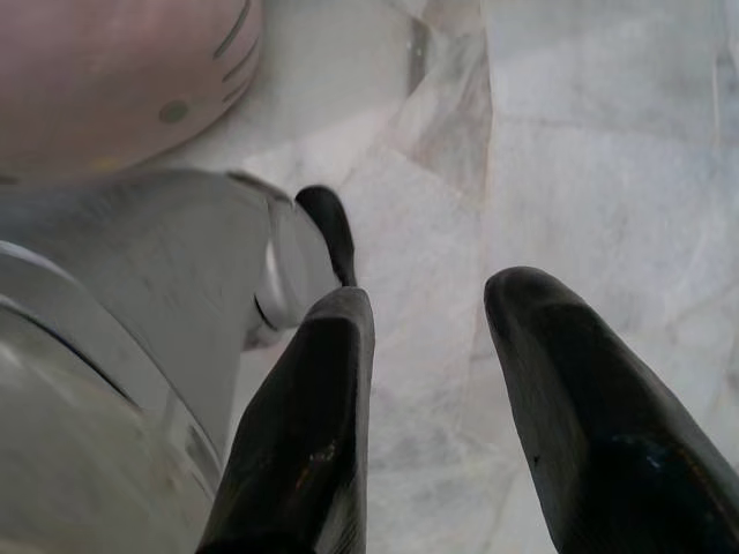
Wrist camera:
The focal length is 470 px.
Is point 574,137 or is point 157,76 the farther one from the camera?
=> It would be point 574,137.
Relative to point 165,84, how far back does point 544,191 sit?
=> Around 182 millimetres, I think.
Does the camera see point 509,210 at a greater distance than point 42,75?
=> Yes.
How far away from the viewer does point 313,317 sit?
=> Looks like 77 millimetres.
